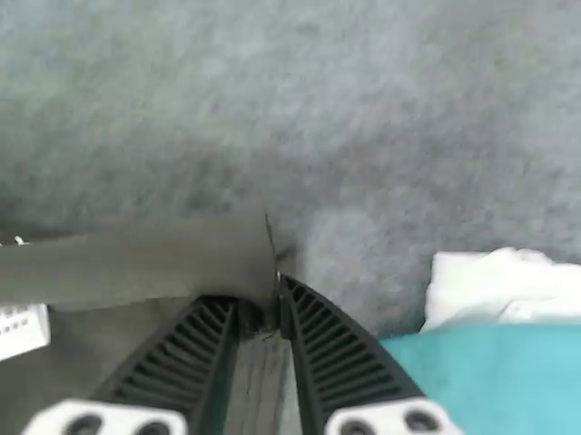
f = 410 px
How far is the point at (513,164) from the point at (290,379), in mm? 174 millimeters
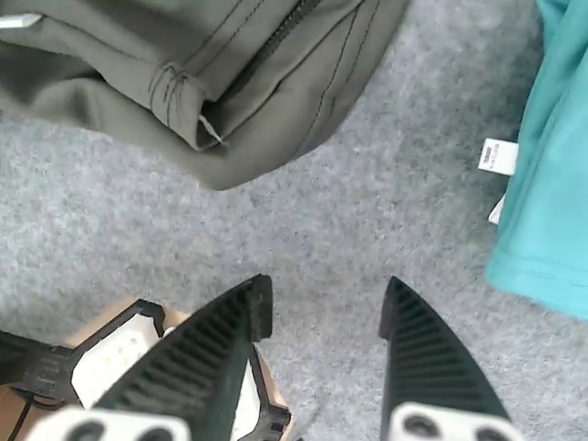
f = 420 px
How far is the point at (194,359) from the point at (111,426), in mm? 25 millimeters
